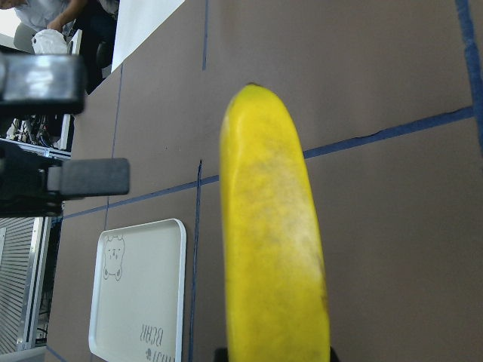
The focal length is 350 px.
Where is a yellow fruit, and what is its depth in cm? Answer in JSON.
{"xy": [277, 314], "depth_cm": 10.7}
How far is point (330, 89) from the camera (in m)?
0.400
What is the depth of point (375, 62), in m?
0.361
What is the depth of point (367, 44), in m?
0.371
